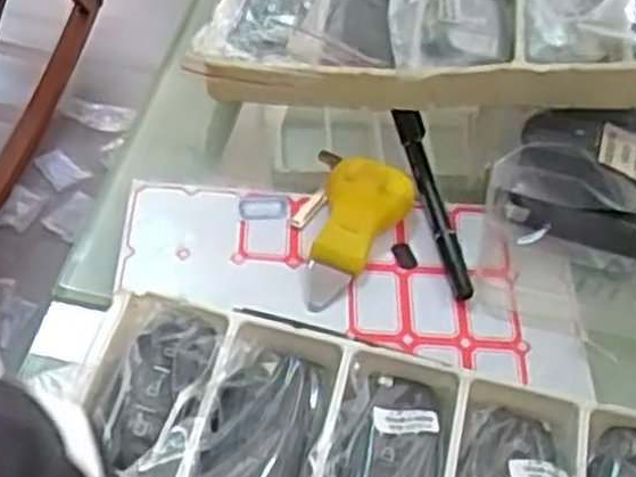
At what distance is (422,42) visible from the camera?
416 millimetres

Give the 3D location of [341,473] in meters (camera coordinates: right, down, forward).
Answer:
(0.009, 0.083, 0.313)

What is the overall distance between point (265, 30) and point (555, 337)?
19.6 cm

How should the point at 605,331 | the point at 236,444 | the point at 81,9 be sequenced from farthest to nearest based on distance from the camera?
the point at 81,9 → the point at 605,331 → the point at 236,444

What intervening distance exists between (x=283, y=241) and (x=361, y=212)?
0.122ft

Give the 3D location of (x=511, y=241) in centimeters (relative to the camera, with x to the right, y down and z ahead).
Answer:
(8.6, 0.2, 40.1)

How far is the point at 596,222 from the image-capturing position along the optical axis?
39.7 centimetres

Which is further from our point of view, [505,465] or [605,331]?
[605,331]

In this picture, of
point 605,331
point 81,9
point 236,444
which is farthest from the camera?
point 81,9

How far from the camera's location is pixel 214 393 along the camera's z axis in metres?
0.327

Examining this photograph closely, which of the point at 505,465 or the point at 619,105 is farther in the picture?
the point at 619,105

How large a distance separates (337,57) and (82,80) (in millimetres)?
1401

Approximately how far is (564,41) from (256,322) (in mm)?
191

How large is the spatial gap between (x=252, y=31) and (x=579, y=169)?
0.542 feet

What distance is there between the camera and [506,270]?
0.400 m

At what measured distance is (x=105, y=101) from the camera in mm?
1720

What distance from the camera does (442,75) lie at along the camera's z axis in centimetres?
40.7

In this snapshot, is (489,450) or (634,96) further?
(634,96)

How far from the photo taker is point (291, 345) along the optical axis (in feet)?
1.151

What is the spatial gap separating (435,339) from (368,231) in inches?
2.24

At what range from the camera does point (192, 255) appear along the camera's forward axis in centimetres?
39.3

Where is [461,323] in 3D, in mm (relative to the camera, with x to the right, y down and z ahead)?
(61, 37, 384)

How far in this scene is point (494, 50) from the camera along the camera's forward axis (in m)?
0.416
